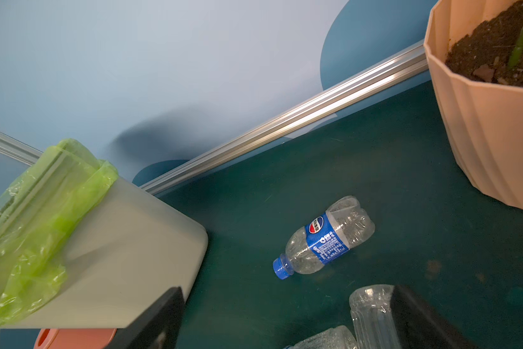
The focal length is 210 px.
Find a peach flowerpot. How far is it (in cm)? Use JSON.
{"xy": [515, 130], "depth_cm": 14.7}
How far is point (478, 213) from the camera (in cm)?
25.4
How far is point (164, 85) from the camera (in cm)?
43.1
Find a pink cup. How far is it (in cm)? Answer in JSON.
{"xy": [81, 343], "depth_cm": 47.8}
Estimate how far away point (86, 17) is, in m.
0.340
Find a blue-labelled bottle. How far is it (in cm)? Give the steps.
Position in the image: (344, 226)
Endpoints: (275, 271), (365, 211)
Size in pixels = √((365 − 275)² + (271 − 211)²) = 108 px
Real size ≈ 15.5 cm
Distance from the camera = focal length × real size / size in pixels = 210 × 15.5 / 108 = 30.1 cm
